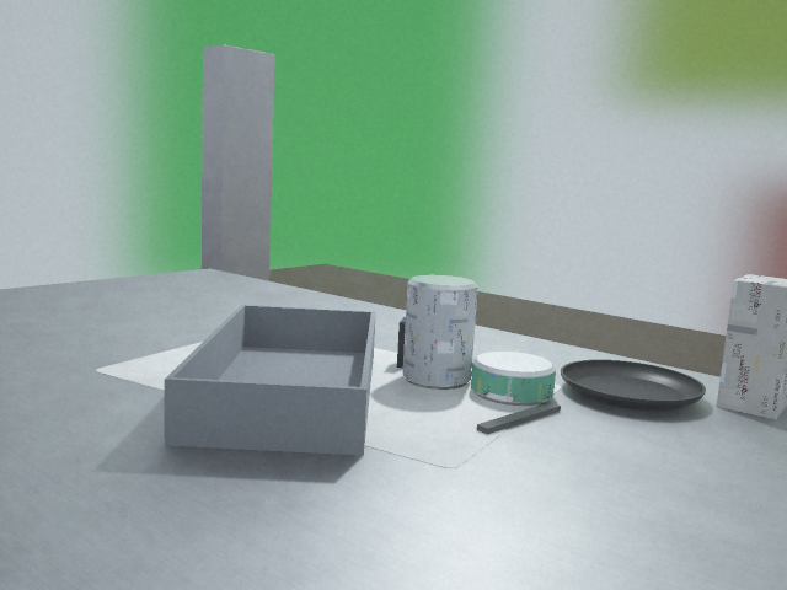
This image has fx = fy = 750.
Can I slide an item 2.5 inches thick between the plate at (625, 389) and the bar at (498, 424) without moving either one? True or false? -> false
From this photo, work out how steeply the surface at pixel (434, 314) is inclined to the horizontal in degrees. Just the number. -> 90
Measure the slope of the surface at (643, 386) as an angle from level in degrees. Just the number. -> 1
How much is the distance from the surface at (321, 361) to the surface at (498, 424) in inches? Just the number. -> 9.7
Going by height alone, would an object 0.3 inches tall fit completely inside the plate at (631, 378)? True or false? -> true
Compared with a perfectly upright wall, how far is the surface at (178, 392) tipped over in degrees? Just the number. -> 0
